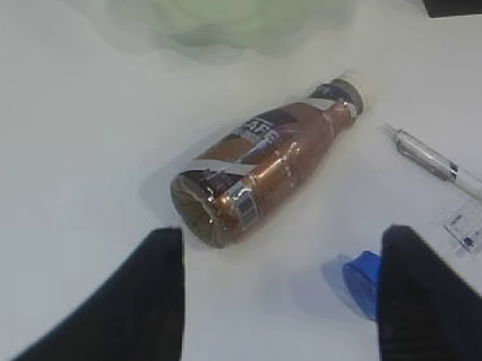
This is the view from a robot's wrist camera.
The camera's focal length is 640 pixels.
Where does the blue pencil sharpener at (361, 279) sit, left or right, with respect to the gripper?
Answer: right
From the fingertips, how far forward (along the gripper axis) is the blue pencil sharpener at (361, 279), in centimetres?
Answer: 22.7
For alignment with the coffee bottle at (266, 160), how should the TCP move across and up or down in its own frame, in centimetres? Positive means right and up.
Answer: -0.7, -10.1
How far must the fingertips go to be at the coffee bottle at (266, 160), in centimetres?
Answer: 27.5
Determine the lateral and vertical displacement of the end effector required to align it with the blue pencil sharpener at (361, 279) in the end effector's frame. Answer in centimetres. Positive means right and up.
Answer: 5.2, -16.8
